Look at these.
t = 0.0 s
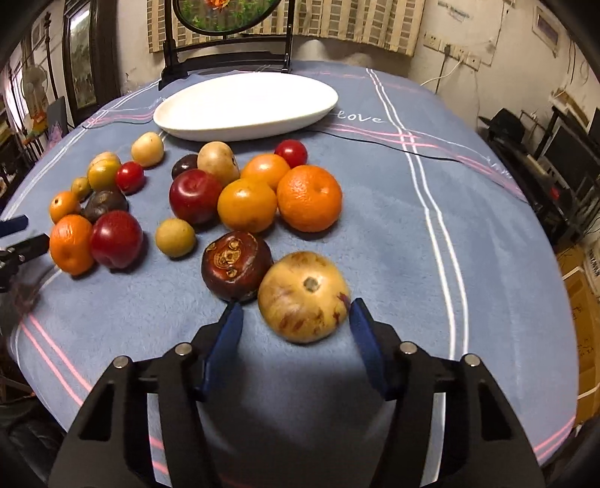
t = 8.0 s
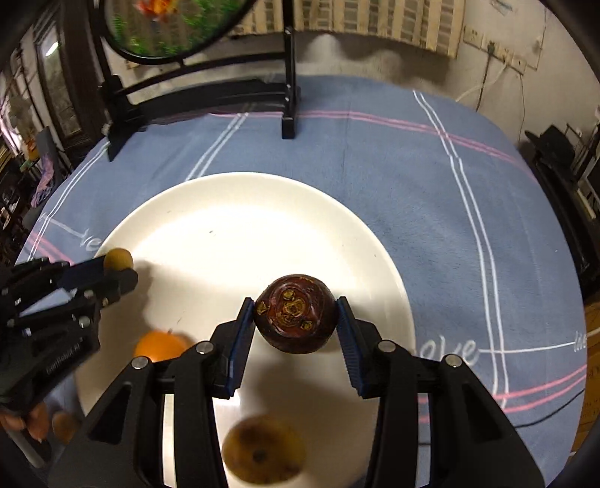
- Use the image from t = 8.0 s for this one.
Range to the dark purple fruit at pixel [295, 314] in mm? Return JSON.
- {"value_mm": 103}
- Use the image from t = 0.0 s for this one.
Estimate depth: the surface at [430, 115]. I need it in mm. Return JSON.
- {"value_mm": 334}
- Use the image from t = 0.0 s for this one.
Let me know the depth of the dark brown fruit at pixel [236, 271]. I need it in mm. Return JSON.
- {"value_mm": 115}
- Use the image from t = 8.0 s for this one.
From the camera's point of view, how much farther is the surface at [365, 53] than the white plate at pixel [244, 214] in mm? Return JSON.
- {"value_mm": 440}
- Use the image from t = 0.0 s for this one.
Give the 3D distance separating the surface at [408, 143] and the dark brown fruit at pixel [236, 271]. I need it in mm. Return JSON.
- {"value_mm": 253}
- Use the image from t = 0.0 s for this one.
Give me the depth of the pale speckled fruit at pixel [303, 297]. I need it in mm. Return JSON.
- {"value_mm": 99}
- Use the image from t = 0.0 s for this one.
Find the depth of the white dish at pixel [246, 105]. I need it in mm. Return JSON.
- {"value_mm": 295}
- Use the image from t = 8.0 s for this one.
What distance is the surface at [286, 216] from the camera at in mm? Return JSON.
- {"value_mm": 176}
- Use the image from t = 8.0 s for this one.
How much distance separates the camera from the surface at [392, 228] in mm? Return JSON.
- {"value_mm": 184}
